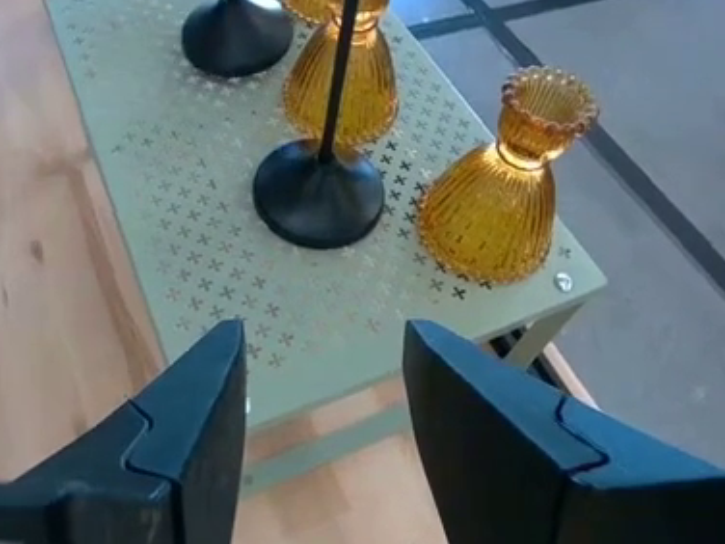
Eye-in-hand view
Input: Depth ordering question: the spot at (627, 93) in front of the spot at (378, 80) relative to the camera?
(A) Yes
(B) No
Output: B
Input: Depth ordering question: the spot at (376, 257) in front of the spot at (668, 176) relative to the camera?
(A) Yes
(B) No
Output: A
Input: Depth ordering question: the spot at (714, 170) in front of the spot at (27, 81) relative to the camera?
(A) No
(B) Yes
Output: A
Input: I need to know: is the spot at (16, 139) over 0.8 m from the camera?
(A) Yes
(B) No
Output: B
